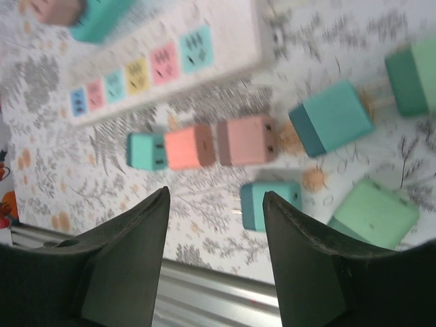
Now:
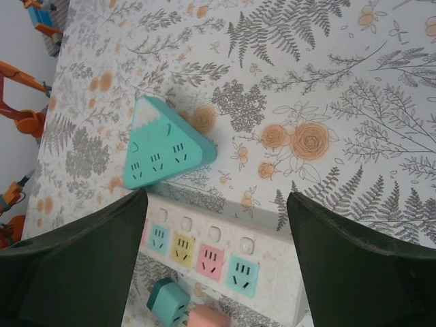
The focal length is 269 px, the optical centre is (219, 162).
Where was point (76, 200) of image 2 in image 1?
[46, 131]
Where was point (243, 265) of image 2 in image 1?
[193, 37]
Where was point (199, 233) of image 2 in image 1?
[146, 44]
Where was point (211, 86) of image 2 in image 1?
out of view
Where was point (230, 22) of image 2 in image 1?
out of view
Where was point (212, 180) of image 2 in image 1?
[149, 4]
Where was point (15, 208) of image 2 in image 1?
[4, 183]
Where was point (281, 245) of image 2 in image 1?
out of view
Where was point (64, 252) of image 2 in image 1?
on the gripper
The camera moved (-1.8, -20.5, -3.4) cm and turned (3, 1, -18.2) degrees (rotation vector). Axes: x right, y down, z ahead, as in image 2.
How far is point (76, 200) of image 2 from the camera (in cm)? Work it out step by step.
Match in image 1: (46, 131)
Lens distortion: small
With the camera's turn undone = (46, 131) rotated by (-3, -1, 18.2) degrees = (57, 92)
Parallax in y = 92 - 200 = -108 px
Pixels from centre = 92 - 162 = -70 px
Depth = (focal length × move down - pixels from centre × move ahead) / parallax = (269 × (-20.5) - (-70) × (-3.4)) / (-108) = (-5514.5 - 238) / (-108) = -5752.5 / (-108) = 53.3 cm
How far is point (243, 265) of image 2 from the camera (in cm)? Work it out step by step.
Match in image 1: (193, 37)
Lens distortion: small
With the camera's turn undone = (193, 37) rotated by (-3, -1, 18.2) degrees = (226, 51)
Parallax in y = 51 - 265 = -214 px
Pixels from centre = 51 - 162 = -111 px
Depth = (focal length × move down - pixels from centre × move ahead) / parallax = (269 × (-20.5) - (-111) × (-3.4)) / (-214) = (-5514.5 - 377.4) / (-214) = -5891.9 / (-214) = 27.5 cm
